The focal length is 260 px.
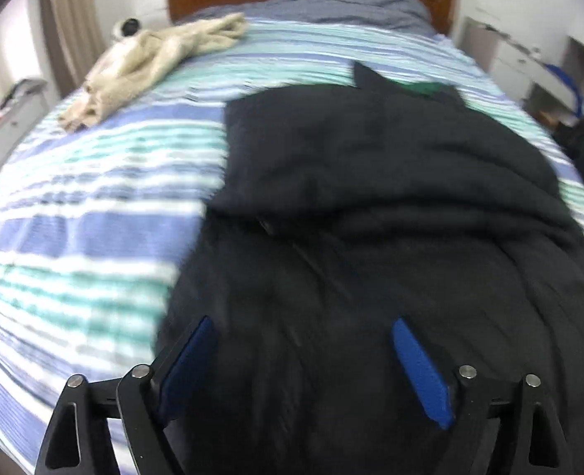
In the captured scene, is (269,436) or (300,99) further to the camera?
(300,99)

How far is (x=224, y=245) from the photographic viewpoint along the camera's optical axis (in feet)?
0.492

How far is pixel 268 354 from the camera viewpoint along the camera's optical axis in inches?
4.33

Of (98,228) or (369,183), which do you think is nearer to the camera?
(369,183)

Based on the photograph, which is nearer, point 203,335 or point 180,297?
point 203,335

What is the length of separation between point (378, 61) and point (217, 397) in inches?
27.53

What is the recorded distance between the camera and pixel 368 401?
9.4 cm

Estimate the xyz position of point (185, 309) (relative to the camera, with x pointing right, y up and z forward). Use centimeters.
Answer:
(-5.7, -3.7, 12.3)

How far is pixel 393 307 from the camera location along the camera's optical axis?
0.124 metres

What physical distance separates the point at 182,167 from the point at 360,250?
182mm

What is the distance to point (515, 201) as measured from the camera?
0.141 meters

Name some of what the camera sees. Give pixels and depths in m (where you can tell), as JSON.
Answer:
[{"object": "beige garment", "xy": [151, 65], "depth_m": 0.376}, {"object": "striped bed", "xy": [76, 232]}, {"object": "large black puffer jacket", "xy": [379, 206], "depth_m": 0.153}, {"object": "grey blanket", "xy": [346, 7]}]

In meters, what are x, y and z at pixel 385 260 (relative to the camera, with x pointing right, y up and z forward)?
(0.055, -0.013, 0.144)

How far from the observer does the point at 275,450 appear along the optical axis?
81mm

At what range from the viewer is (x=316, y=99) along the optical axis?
18.9 centimetres

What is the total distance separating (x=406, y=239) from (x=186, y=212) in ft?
0.535

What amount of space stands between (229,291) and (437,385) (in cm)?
10.6

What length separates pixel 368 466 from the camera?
7.4 centimetres
